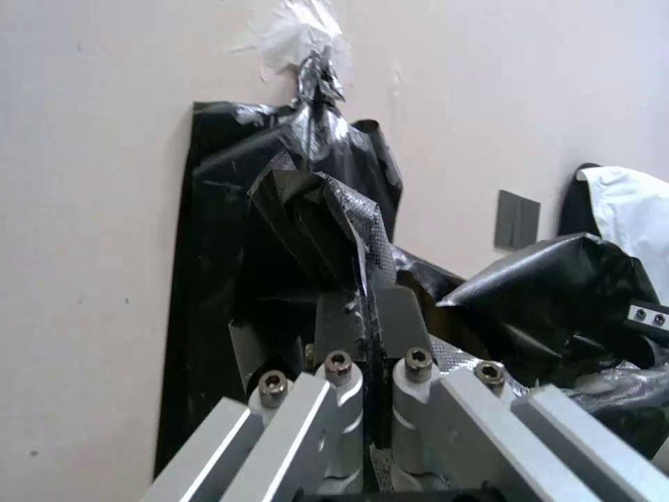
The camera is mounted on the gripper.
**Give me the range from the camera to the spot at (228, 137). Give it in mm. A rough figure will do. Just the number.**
374

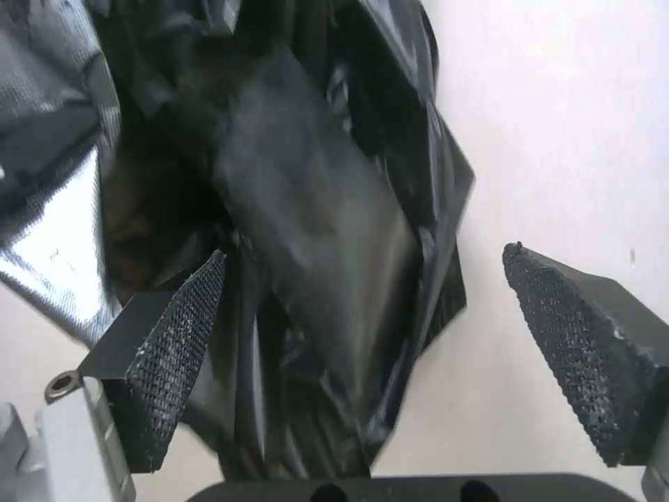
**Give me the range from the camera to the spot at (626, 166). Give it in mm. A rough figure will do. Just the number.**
311

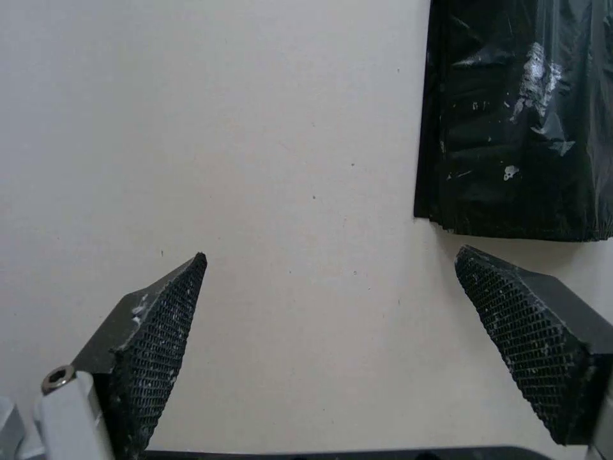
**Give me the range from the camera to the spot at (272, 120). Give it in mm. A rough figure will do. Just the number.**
484

